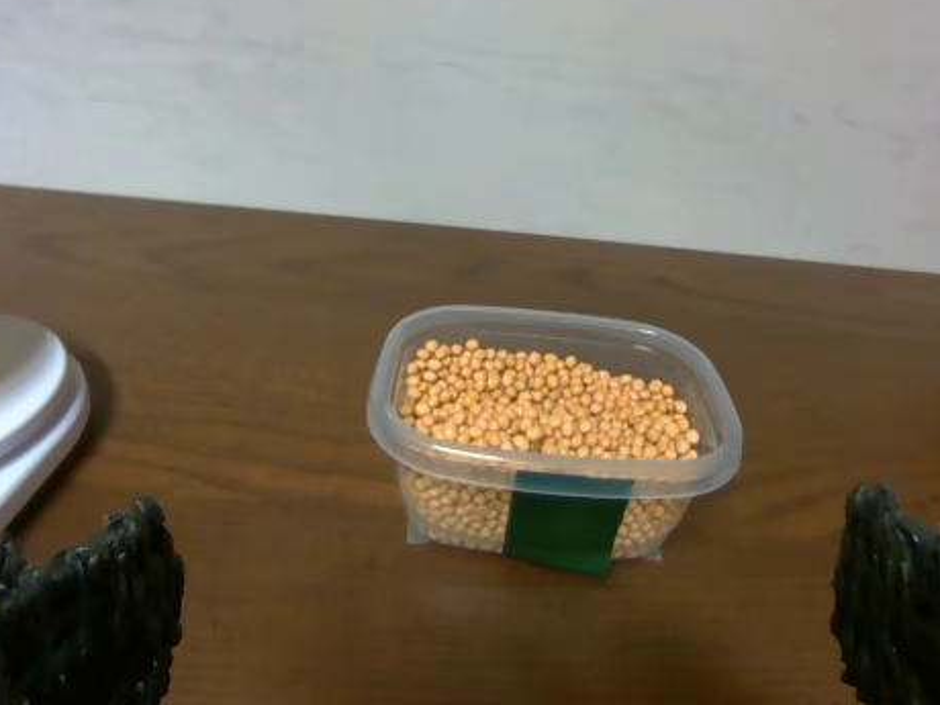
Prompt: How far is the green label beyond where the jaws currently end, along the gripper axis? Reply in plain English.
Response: 0.147 meters from the fingertips.

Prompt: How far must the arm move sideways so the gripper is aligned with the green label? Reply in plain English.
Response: It's 0.029 meters to the right.

